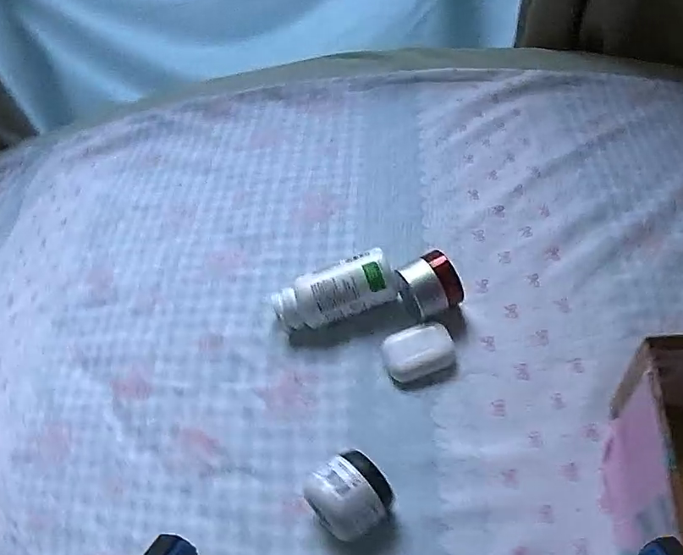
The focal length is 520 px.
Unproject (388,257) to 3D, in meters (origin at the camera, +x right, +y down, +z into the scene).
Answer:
(0.044, -0.019, 0.488)

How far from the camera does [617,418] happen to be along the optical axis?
13.02 inches

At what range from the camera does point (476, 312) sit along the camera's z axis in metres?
0.431

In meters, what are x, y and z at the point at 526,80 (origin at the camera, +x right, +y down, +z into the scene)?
(0.237, -0.276, 0.642)

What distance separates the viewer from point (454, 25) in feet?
2.566

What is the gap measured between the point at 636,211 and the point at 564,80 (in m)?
0.263

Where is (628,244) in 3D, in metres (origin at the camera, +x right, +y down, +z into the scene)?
(0.272, -0.042, 0.450)

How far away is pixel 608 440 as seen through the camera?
0.342 metres

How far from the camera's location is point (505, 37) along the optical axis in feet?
2.589

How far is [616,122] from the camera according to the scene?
0.580 m

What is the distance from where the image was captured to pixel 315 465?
386 mm

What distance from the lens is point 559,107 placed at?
0.604 meters

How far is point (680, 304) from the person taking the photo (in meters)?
0.398
